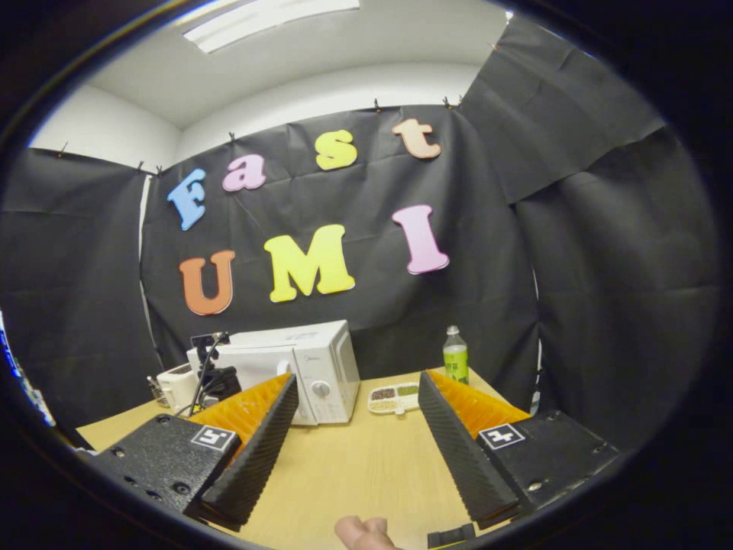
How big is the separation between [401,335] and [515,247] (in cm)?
62.0

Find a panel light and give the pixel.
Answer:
(270, 14)

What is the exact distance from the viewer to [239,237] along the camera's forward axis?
36.93 inches

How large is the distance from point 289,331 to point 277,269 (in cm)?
35.1

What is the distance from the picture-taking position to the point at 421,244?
909mm

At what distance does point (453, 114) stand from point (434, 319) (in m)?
1.164

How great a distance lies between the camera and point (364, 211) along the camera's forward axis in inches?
37.22

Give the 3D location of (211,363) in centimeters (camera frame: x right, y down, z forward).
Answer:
(-25.0, 16.4, 31.5)

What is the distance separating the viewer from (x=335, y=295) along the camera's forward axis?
91.8 centimetres

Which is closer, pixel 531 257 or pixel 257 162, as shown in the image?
pixel 531 257

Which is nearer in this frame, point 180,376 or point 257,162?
point 180,376

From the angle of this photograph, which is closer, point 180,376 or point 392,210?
point 180,376

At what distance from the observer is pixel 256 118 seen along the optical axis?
4.456 feet

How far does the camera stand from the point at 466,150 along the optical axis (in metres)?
0.936

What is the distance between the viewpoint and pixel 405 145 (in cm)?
95.5

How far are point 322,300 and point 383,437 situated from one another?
2.007ft

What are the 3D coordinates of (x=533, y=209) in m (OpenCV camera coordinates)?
(0.638, -0.281, 0.744)

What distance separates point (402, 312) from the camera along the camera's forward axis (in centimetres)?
88.9
